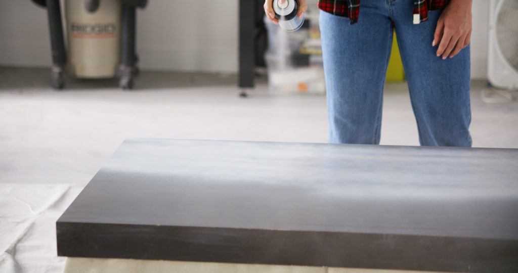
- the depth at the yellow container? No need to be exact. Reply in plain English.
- The yellow container sits about 4.8 m away.
